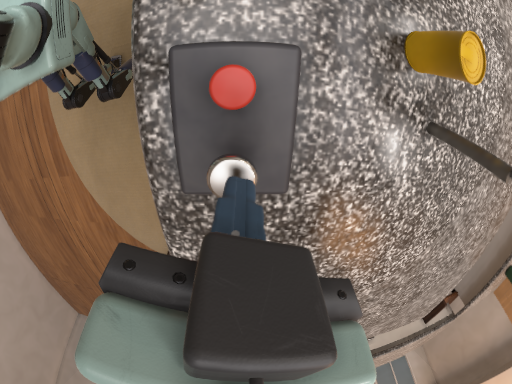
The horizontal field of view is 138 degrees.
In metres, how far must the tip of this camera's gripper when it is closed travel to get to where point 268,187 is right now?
0.091

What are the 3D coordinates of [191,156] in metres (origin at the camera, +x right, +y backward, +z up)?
(-0.069, -0.218, 0.038)

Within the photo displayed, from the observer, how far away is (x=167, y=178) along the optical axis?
251 millimetres

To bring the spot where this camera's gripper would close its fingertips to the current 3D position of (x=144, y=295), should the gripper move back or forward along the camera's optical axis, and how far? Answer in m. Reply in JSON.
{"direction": "back", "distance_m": 0.105}

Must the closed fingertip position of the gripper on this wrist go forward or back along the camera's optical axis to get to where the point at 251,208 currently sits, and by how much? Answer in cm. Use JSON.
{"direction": "back", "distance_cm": 3.7}

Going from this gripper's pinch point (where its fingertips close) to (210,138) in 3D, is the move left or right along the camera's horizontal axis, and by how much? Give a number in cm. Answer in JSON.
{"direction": "left", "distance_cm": 3.3}

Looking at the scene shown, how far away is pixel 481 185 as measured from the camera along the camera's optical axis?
30.0 cm

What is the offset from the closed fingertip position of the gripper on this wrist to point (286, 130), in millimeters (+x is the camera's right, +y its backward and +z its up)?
(45, -52, 64)

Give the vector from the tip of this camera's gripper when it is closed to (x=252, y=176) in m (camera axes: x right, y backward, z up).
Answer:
(0.011, -0.019, 0.014)

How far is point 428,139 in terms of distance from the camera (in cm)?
23.9

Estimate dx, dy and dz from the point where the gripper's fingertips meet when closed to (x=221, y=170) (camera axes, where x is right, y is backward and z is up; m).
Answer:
(-0.014, -0.014, 0.019)

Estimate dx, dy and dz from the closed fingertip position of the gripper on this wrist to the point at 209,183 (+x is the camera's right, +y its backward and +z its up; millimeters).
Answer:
(-26, -20, 8)

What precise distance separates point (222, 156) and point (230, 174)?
0.053 ft

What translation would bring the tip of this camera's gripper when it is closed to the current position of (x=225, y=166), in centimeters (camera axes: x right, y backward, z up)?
(-1.1, -1.3, 2.2)

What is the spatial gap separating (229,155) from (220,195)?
37mm

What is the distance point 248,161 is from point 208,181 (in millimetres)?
38

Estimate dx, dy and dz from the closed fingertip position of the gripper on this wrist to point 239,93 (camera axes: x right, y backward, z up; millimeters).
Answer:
(0, -6, 83)

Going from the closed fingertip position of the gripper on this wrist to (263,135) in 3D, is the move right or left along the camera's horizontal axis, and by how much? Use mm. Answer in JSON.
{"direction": "right", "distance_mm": 21}

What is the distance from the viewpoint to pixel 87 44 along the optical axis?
383 millimetres

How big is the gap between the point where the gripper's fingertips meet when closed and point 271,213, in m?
0.140
